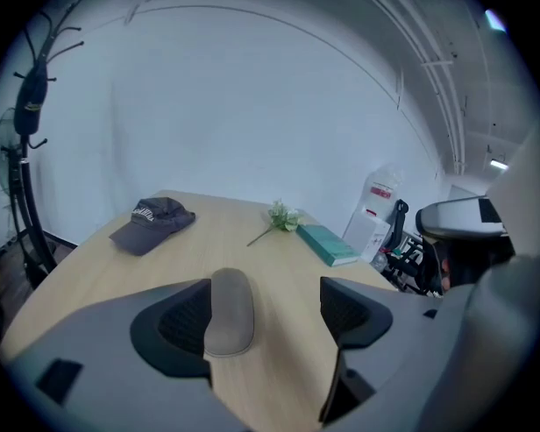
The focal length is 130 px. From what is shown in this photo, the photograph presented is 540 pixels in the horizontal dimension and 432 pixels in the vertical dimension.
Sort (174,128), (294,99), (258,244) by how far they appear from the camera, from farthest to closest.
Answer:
(294,99)
(174,128)
(258,244)

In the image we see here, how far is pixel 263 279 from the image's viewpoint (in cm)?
33.7

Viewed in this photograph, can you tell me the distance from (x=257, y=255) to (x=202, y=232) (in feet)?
0.735

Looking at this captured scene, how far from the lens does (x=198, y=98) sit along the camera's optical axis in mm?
659

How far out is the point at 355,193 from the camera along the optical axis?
1.363m

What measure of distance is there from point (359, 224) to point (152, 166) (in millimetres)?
2063

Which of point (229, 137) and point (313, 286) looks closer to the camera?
point (313, 286)

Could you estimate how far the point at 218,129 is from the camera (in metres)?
0.785

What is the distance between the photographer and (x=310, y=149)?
102.5cm

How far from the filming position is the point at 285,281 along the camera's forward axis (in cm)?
34.5

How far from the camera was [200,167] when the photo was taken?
85.0 cm

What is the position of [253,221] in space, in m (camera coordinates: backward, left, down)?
(-0.683, 0.084, 0.027)

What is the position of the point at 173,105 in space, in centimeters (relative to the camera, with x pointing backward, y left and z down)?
(-62.4, 65.2, -74.8)

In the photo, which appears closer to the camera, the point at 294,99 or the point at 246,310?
the point at 246,310

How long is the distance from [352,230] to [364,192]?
488 mm

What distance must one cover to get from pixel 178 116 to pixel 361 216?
1961 millimetres

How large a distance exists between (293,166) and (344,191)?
67.7 centimetres

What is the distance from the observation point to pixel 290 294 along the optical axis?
0.305 metres

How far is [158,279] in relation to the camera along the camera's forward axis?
23.2 centimetres

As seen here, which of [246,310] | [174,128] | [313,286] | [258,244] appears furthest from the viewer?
[174,128]

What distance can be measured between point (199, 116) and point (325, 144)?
102.0 cm

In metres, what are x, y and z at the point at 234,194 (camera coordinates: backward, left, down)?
(-0.992, 0.271, -0.168)

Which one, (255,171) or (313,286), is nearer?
(313,286)
